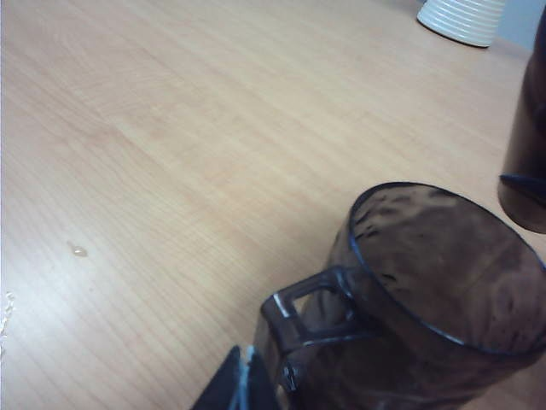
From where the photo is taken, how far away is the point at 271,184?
0.957 ft

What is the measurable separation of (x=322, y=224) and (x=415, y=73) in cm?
39.2

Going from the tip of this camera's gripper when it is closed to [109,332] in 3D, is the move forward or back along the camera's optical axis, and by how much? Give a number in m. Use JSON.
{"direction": "back", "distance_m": 0.038}

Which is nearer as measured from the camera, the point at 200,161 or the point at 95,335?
the point at 95,335

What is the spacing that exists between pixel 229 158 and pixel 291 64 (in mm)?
224

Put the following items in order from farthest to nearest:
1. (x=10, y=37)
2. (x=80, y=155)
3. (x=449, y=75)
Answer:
(x=449, y=75)
(x=10, y=37)
(x=80, y=155)

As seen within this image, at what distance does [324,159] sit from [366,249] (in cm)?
16.5

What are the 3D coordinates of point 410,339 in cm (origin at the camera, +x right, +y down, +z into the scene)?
(3.8, 3.8, 11.1)

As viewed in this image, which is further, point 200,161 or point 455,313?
point 200,161

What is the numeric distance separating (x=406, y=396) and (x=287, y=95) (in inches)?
13.24

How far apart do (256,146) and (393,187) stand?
18.5 centimetres

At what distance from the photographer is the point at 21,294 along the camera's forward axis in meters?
0.18

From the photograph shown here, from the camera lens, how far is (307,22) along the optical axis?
608 mm

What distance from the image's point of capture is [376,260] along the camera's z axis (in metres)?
0.19

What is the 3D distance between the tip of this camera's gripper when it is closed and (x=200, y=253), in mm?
64

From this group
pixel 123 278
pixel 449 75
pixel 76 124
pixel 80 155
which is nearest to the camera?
pixel 123 278

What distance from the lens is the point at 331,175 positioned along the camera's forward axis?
12.64 inches

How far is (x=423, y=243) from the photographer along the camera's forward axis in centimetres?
17.6

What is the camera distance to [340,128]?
1.260 feet

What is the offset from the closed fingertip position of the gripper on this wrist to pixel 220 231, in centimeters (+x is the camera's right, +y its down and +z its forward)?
(-1.8, -6.9, 2.6)

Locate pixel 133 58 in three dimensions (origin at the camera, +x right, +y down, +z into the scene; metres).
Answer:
(-0.142, -0.145, 0.380)

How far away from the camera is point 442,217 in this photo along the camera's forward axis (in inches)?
6.50

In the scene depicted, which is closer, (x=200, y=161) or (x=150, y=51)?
(x=200, y=161)

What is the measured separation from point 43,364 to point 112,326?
0.100 ft

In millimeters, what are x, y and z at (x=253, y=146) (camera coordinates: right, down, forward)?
(-21, -50, 322)

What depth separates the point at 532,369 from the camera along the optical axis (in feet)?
0.75

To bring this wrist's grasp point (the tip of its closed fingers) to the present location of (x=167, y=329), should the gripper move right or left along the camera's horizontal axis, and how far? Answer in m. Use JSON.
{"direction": "left", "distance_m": 0.035}
